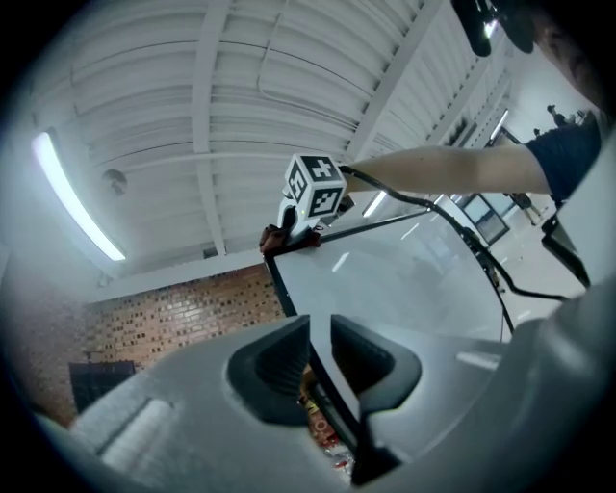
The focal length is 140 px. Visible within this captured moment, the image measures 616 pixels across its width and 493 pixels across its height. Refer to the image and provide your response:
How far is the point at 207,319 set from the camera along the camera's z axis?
1285 millimetres

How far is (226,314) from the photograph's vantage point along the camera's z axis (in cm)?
139.0

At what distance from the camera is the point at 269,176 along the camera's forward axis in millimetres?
1367

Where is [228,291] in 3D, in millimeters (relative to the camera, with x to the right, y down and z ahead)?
(-1040, 531, 1547)

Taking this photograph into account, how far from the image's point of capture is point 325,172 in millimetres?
190

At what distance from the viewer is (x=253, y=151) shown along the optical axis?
108.1 cm

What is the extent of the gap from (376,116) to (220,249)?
2.268 meters

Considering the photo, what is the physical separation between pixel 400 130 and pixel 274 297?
8.787 ft

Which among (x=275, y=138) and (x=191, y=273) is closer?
(x=275, y=138)

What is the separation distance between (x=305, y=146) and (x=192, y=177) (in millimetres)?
1077

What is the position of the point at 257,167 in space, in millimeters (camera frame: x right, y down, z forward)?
(-553, -755, 1225)

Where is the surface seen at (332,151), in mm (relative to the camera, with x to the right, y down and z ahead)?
(181, -1041, 1423)

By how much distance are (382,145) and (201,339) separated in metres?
3.110

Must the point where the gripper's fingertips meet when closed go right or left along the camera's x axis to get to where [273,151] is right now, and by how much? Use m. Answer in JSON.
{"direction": "left", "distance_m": 0.392}

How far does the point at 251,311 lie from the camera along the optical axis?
4.913ft

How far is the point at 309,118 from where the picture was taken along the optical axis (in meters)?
1.041

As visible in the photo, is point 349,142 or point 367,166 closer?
point 367,166

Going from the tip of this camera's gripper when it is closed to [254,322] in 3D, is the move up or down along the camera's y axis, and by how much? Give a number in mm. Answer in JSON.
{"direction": "down", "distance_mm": 782}

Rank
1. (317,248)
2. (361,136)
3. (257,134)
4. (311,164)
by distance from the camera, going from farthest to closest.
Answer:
(361,136) → (257,134) → (317,248) → (311,164)

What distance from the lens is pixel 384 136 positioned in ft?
4.785

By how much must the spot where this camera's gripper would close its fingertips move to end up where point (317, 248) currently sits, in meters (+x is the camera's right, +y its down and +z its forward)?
(-0.005, -0.048, 0.269)

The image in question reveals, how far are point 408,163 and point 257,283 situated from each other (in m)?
1.856

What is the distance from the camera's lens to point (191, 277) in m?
1.425

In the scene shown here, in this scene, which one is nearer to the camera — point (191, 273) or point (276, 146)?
point (276, 146)

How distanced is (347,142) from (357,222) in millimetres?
1843

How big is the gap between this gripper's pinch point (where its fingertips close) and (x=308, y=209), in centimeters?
14.7

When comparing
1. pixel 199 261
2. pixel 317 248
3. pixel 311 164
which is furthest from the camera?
pixel 199 261
